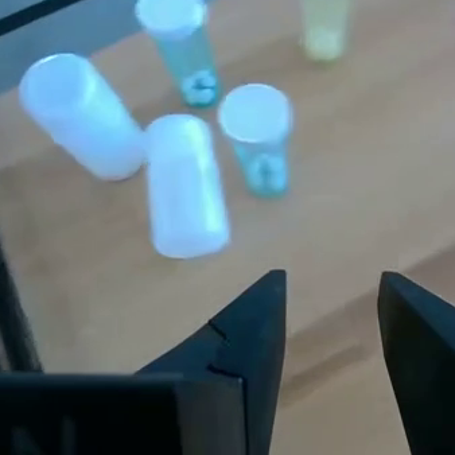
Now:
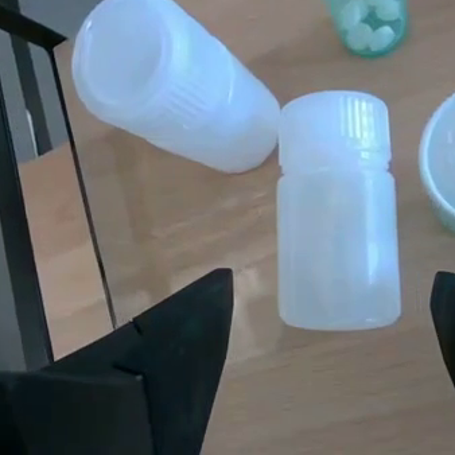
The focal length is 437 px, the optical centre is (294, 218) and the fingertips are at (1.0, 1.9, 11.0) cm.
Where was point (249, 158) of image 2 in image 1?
[127, 168]
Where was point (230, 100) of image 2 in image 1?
[118, 124]
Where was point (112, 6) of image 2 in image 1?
[49, 64]
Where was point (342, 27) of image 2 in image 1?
[182, 91]
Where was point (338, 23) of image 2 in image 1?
[180, 89]
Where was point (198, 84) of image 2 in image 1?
[101, 109]
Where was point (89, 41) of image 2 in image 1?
[33, 82]
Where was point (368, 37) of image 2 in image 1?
[198, 96]
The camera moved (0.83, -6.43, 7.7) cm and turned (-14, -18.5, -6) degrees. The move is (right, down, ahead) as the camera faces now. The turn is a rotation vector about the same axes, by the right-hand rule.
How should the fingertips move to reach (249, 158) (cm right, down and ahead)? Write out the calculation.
In image 1: (127, 168)
Lens distortion: small
Corrected for the turn = (127, 168) rotated by (14, 18.5, 6) degrees = (282, 51)
Parallax in y = 51 - 158 = -107 px
Pixels from centre = 51 - 218 = -167 px
Depth = (focal length * move down - pixels from centre * move ahead) / parallax = (437 * (-6.43) - (-167) * 7.7) / (-107) = (-2809.91 - (-1285.9)) / (-107) = -1524.01 / (-107) = 14.2 cm
Right of the camera = (x - centre x) * depth / focal length = (249 - 294) * 14.2 / 437 = -1.5 cm
Down from the camera = (y - centre y) * depth / focal length = (158 - 218) * 14.2 / 437 = -1.9 cm
From the fingertips = (right, down, depth) - fingertips = (-1.5, -1.9, 14.2) - (1.0, 1.9, 11.0) = (-2.5, -3.8, 3.2) cm
Between the fingers? no
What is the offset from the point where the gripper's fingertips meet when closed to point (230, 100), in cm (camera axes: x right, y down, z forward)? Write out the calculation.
In image 1: (118, 124)
Lens distortion: small
Corrected for the turn = (118, 124) rotated by (14, 18.5, 6) degrees = (276, 3)
Parallax in y = 3 - 100 = -97 px
Pixels from centre = 3 - 218 = -215 px
Depth = (focal length * move down - pixels from centre * move ahead) / parallax = (437 * (-6.43) - (-215) * 7.7) / (-97) = (-2809.91 - (-1655.5)) / (-97) = -1154.41 / (-97) = 11.9 cm
Right of the camera = (x - centre x) * depth / focal length = (230 - 294) * 11.9 / 437 = -1.7 cm
Down from the camera = (y - centre y) * depth / focal length = (100 - 218) * 11.9 / 437 = -3.2 cm
From the fingertips = (right, down, depth) - fingertips = (-1.7, -3.2, 11.9) - (1.0, 1.9, 11.0) = (-2.7, -5.1, 0.9) cm
Between the fingers? no
